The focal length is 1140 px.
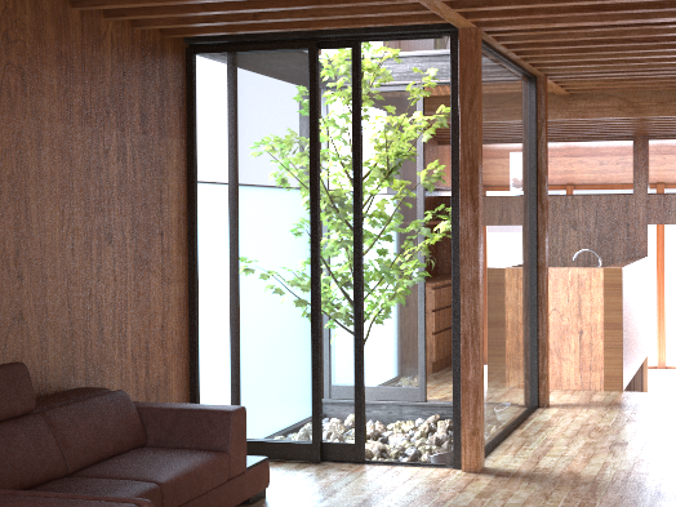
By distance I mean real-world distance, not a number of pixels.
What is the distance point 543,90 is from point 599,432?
2405 mm

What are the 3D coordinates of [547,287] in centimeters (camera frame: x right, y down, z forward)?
(146, 23, 789)

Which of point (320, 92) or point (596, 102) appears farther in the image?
point (596, 102)

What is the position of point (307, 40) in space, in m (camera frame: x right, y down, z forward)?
(-0.16, -1.15, 6.19)

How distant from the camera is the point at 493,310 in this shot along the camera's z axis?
658cm

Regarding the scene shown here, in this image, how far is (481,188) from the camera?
591 centimetres

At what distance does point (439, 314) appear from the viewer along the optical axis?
9.80 meters

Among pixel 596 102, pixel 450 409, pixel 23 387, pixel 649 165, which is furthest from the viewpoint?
pixel 649 165

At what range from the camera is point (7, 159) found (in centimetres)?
491

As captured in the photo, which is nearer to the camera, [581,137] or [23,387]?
[23,387]

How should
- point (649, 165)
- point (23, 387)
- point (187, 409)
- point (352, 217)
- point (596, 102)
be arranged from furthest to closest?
point (649, 165)
point (596, 102)
point (352, 217)
point (187, 409)
point (23, 387)

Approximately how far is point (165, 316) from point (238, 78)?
1.35m

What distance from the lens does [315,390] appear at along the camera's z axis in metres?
6.20

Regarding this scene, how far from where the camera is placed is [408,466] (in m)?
6.08

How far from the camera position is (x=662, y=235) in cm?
1284

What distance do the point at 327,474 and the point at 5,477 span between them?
6.72ft

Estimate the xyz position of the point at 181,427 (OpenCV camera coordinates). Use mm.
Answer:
(-695, 777, 5197)

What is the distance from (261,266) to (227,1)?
154 cm

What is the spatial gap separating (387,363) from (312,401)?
2.10 metres

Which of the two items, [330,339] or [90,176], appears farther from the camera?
[330,339]

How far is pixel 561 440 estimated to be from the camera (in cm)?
668

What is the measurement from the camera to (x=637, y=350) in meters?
9.71

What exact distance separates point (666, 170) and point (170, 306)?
6.17 metres
